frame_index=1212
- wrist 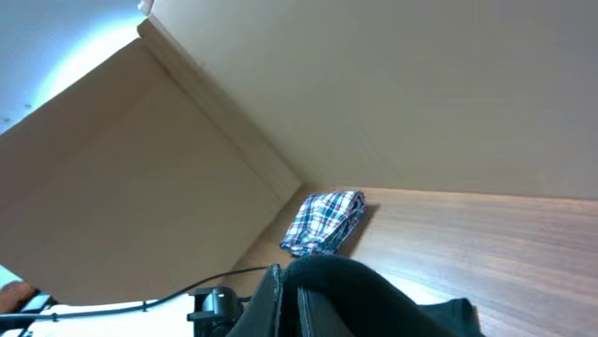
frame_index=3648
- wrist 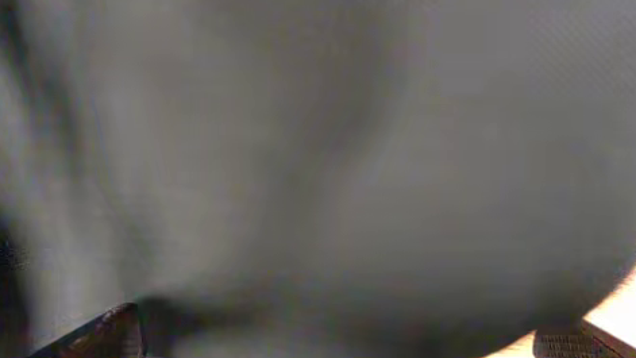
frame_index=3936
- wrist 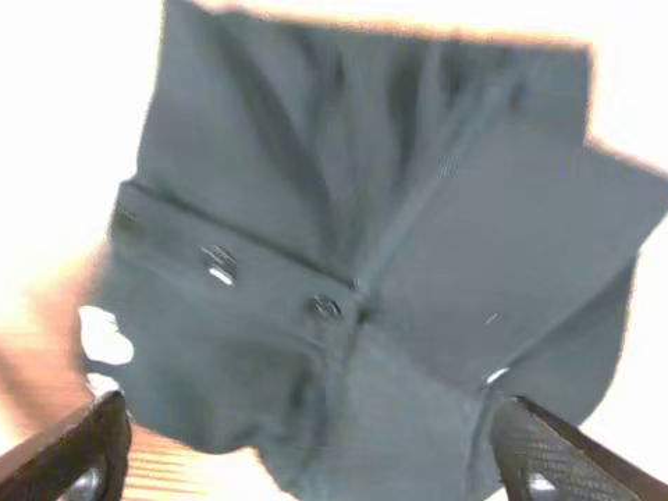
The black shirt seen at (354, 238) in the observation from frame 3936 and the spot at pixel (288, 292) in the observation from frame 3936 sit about 40 millimetres from each other.
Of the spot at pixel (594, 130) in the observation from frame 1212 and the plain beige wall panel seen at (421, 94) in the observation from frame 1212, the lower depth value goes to the spot at pixel (594, 130) in the observation from frame 1212.
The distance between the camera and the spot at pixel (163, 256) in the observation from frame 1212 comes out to 983 millimetres.
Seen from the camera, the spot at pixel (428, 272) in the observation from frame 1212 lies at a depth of 566 millimetres.
